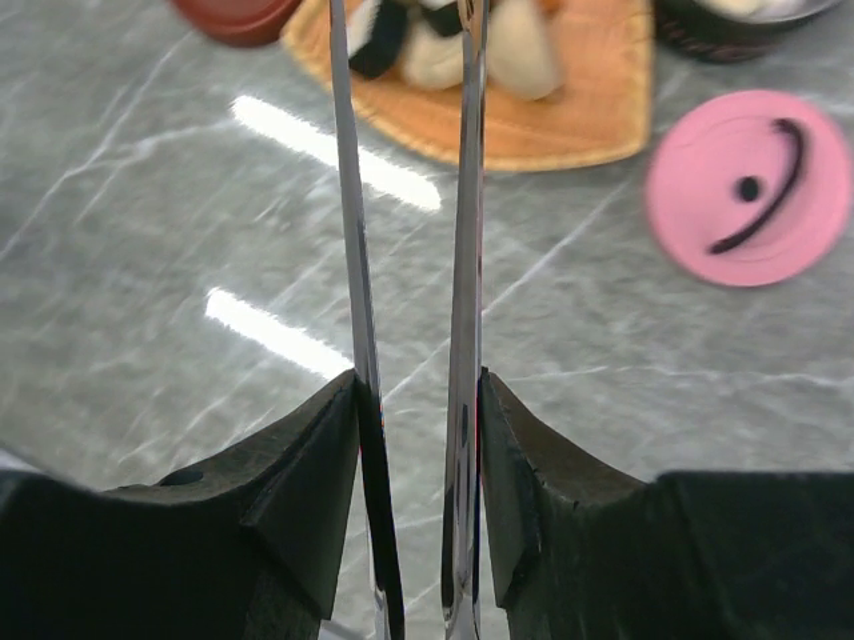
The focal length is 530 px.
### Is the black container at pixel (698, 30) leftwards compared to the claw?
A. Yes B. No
B

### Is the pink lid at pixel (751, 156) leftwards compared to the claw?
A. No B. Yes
A

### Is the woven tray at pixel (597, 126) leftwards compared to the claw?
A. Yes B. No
B

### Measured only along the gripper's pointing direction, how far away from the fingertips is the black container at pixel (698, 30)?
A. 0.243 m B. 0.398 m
A

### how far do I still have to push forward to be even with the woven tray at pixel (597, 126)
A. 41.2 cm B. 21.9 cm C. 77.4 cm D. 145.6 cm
B

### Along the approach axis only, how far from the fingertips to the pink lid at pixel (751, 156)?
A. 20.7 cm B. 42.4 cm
A

